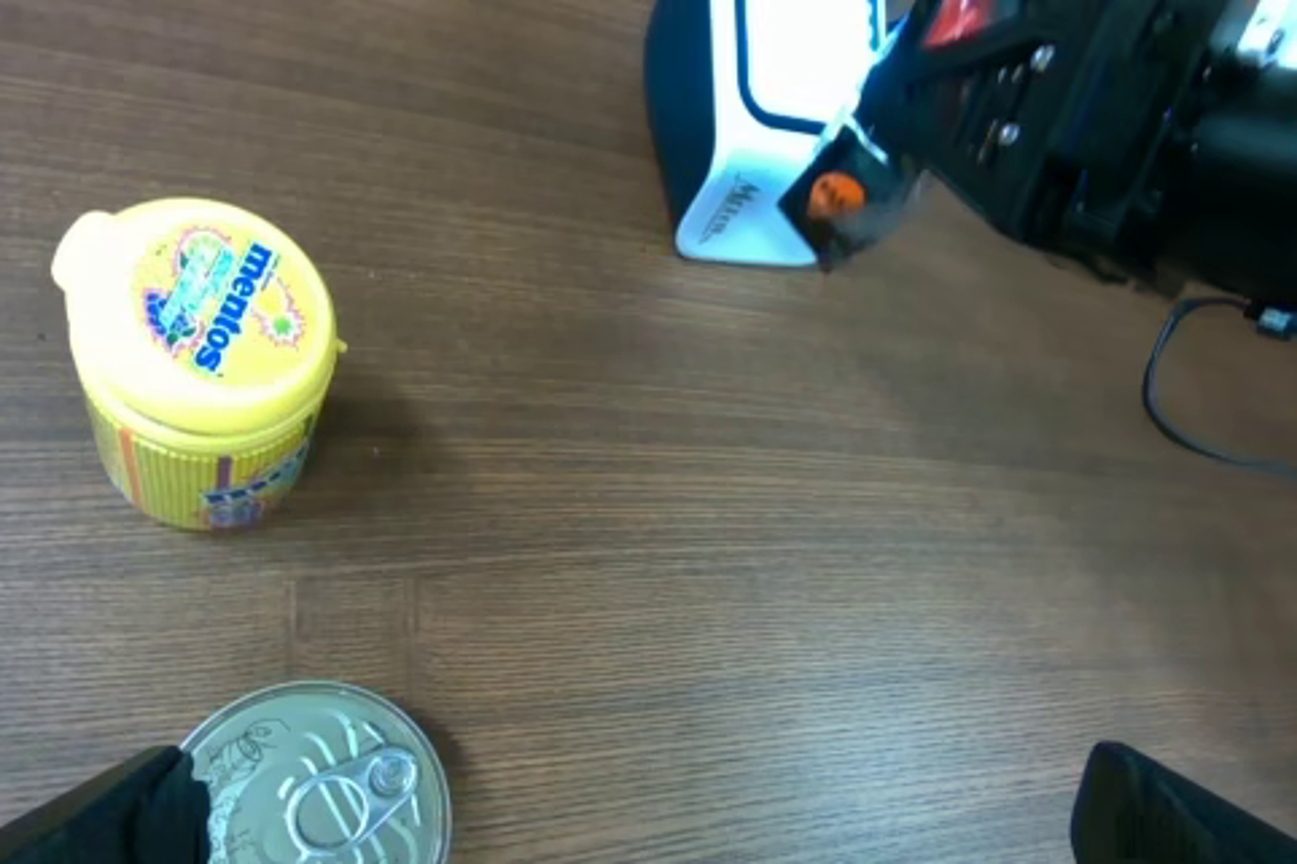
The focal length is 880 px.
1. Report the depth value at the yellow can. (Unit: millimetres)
183 mm
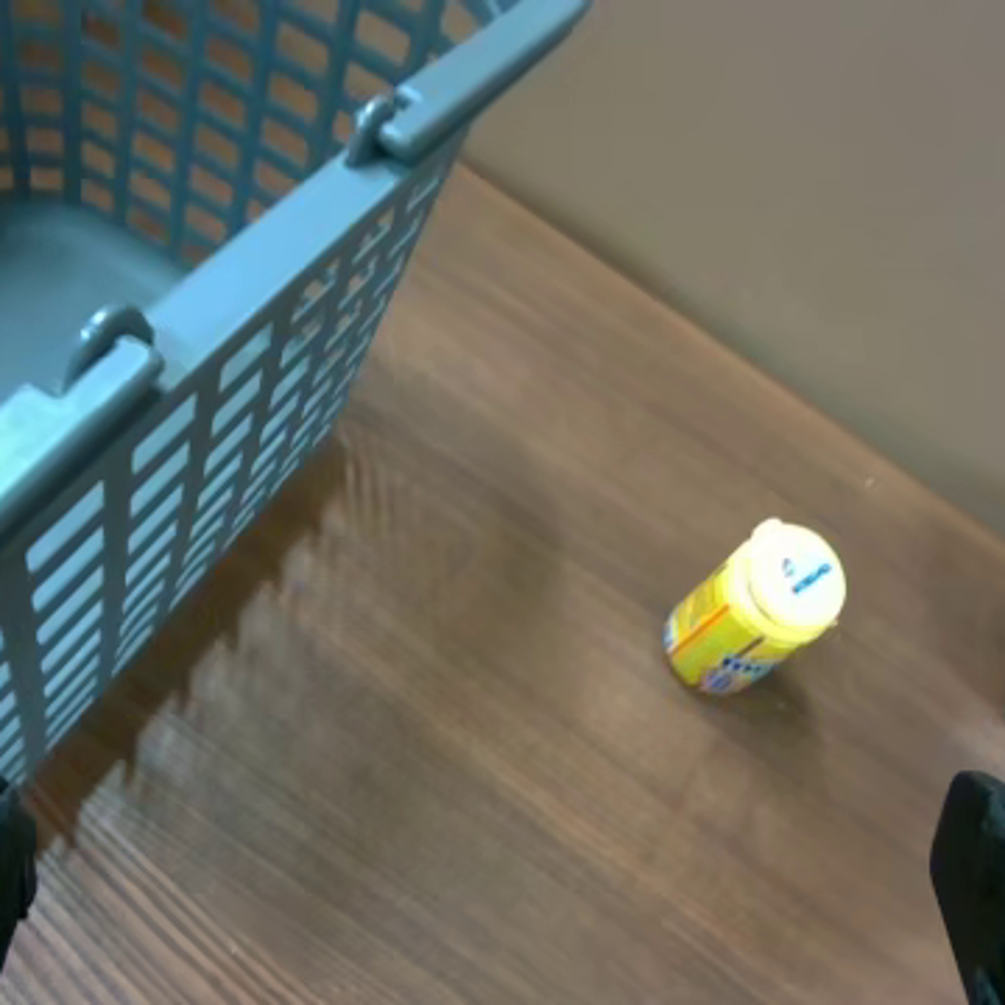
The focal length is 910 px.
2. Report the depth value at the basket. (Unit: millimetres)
483 mm
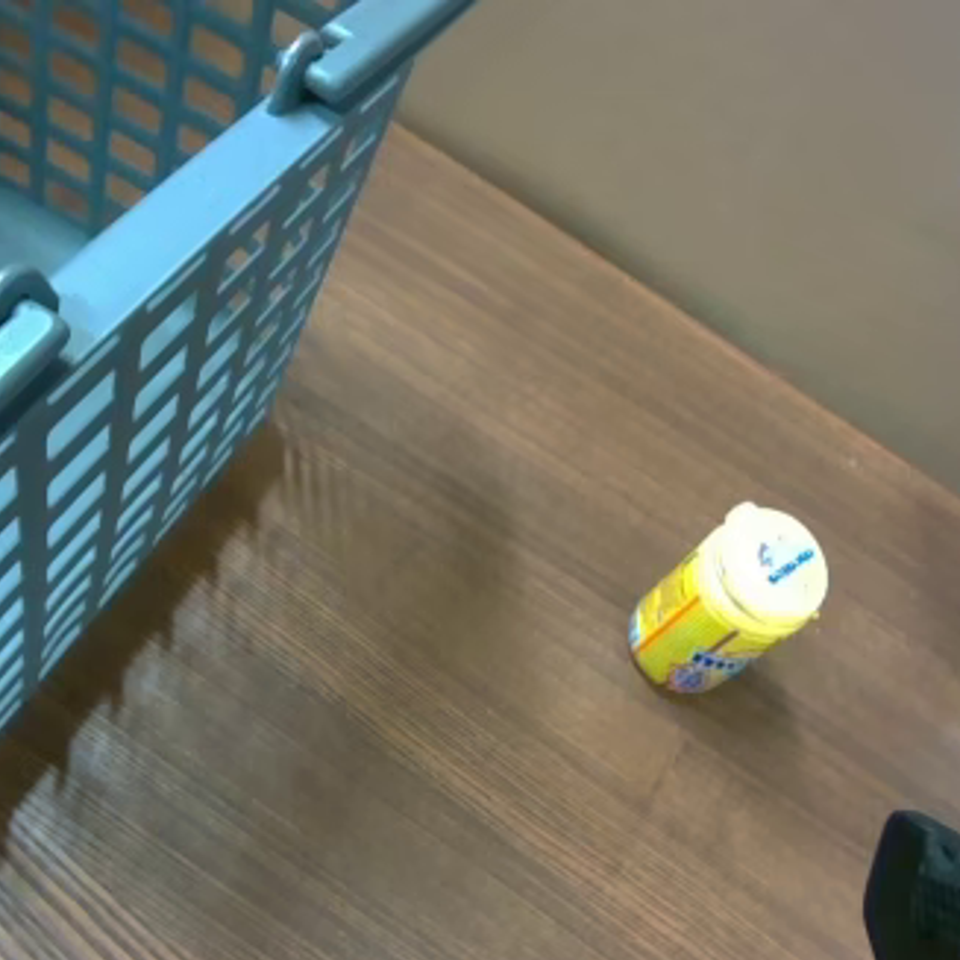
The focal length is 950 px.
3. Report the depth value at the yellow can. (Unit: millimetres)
409 mm
